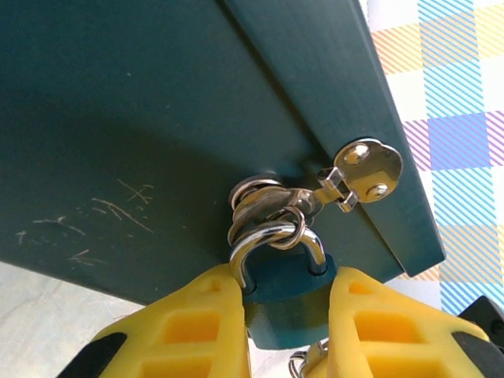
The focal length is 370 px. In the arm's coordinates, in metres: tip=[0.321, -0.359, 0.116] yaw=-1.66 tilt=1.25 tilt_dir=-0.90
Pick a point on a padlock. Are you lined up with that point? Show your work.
Padlock: pixel (286, 290)
Spot straight below the gripper: (46, 281)
Offset right in the image ≈ -0.012 m, after correcting for the viewing angle (in raw pixels, the point is right of the landing spot)
Offset up in the image ≈ 0.002 m
Image right, in the arm's axes = (cos(yaw), sin(yaw)) = (cos(-1.66), sin(-1.66)) = (-0.089, -0.996)
Image up, in the arm's axes = (-sin(yaw), cos(yaw)) = (0.996, -0.089)
Move = offset right × image right + offset up × image up = -0.012 × (-0.089, -0.996) + 0.002 × (0.996, -0.089) = (0.003, 0.012) m
New position = tip + move = (0.321, -0.359) + (0.003, 0.012) = (0.324, -0.347) m
Length of the move = √(0.003² + 0.012²) = 0.012 m
Lined up (within 0.02 m)? 0.012 < 0.02, so yes
